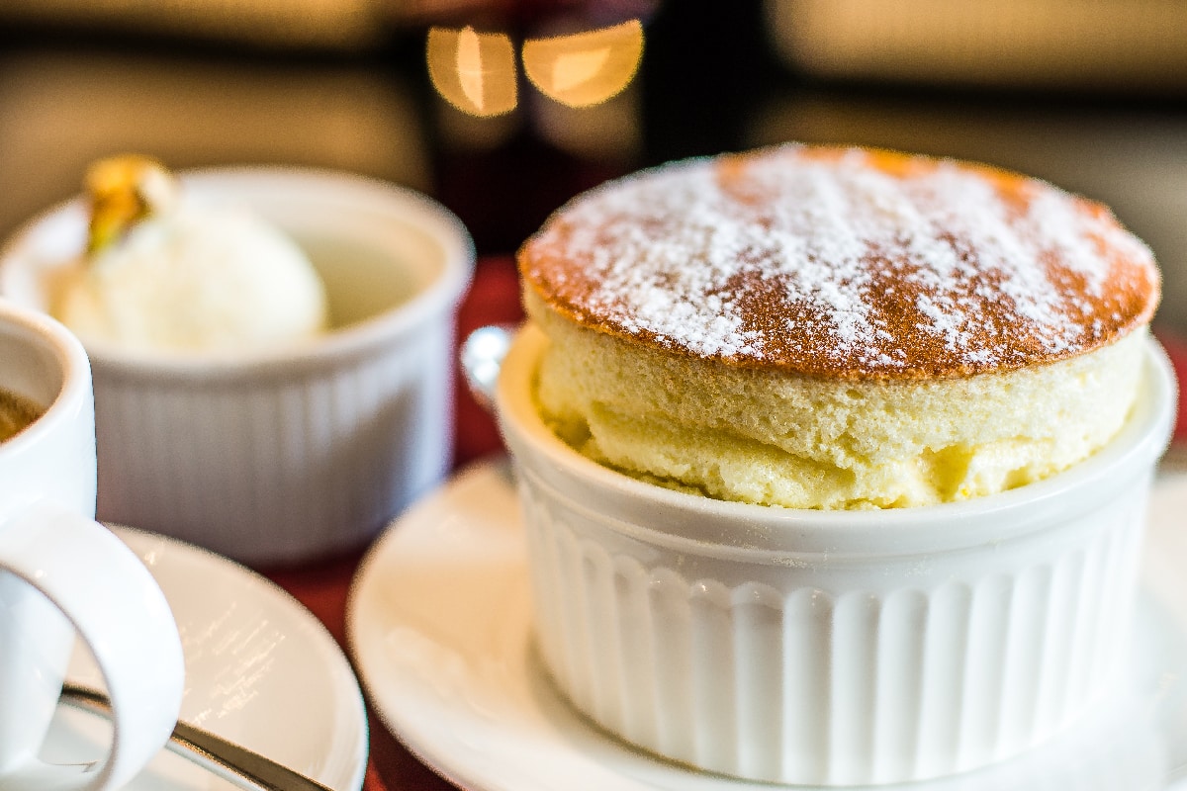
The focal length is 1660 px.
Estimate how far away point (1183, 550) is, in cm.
27.1
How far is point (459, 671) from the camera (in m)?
0.251
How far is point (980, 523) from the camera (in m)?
0.218
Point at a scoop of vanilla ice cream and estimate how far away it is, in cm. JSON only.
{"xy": [195, 286], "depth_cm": 30.2}
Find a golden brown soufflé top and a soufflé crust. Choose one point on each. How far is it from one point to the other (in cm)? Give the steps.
Golden brown soufflé top: at (847, 263), depth: about 23.5 cm
Soufflé crust: at (837, 325), depth: about 22.2 cm
Offset in the image plane: about 1.0 cm
Depth offset = 23.5 - 22.2 = 1.3 cm
Total distance = sqrt(offset in the image plane^2 + depth offset^2) = sqrt(1.0^2 + 1.3^2) = 1.6 cm
